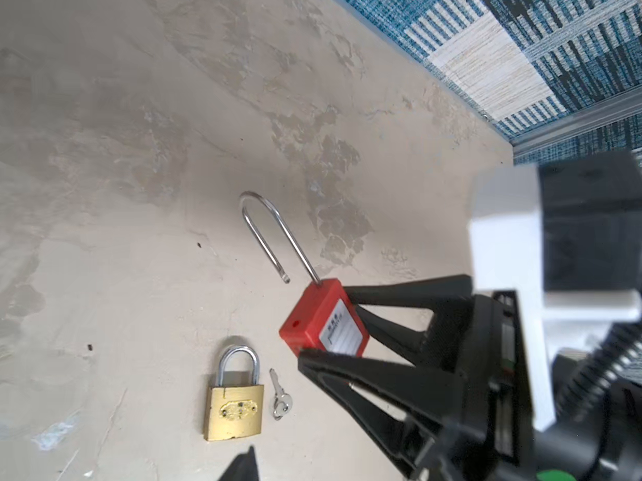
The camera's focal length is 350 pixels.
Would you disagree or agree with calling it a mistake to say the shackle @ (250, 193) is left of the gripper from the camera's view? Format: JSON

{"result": "disagree"}

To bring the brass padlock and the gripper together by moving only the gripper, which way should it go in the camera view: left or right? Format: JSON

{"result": "left"}

